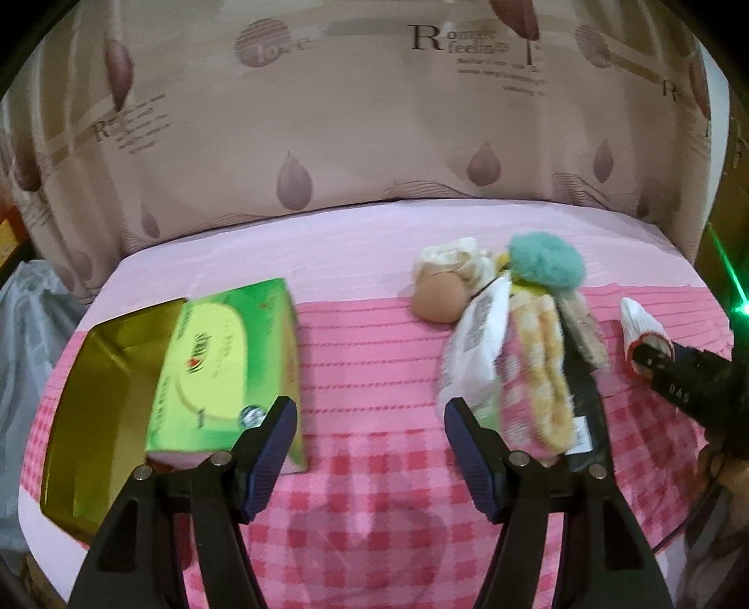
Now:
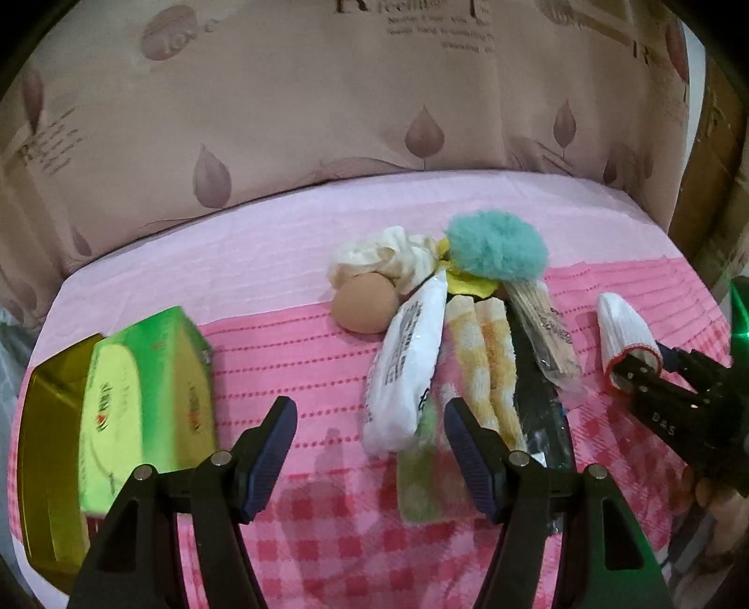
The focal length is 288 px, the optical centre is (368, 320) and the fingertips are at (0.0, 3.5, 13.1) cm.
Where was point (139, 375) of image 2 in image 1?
[245, 327]
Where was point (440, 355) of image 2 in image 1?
[506, 334]
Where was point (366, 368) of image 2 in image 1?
[439, 349]
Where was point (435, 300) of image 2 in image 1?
[502, 294]
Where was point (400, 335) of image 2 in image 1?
[474, 319]
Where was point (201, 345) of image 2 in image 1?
[293, 318]
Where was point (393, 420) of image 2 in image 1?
[472, 377]
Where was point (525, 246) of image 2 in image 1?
[569, 260]
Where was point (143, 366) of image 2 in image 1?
[249, 320]
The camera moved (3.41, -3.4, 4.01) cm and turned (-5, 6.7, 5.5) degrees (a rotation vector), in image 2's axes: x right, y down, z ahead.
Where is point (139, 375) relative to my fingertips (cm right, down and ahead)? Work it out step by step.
Same point in image 1: (245, 327)
Lens distortion: too large to triangulate
Depth by eye ≈ 13.3 cm
Right of the camera ≈ -14.1 cm
Down from the camera ≈ 3.4 cm
Offset = (right, down, depth) − fingertips = (-14.1, 3.4, 13.3) − (0.0, 3.5, 13.1) = (-14.1, -0.1, 0.2) cm
Between the fingers? no
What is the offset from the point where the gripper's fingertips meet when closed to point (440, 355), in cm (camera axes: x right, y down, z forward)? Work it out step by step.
Same point in image 1: (506, 334)
Lens distortion: small
Corrected for the turn = (506, 334) rotated by (5, -6.7, -5.5) degrees = (466, 298)
Disparity in y = 298 − 355 = -57 px
Pixels from centre = 298 − 320 = -22 px
Depth = (focal length × move down − pixels from centre × move ahead) / disparity = (288 × (-3.4) − (-22) × 4.01) / (-57) = (-979.2 − (-88.22)) / (-57) = -890.98 / (-57) = 15.6 cm
Right of the camera = (x − centre x) × depth / focal length = (440 − 368) × 15.6 / 288 = 3.9 cm
Down from the camera = (y − centre y) × depth / focal length = (355 − 320) × 15.6 / 288 = 1.9 cm
Offset = (right, down, depth) − fingertips = (3.9, 1.9, 15.6) − (0.0, 3.5, 13.1) = (3.9, -1.6, 2.5) cm
Between the fingers? no
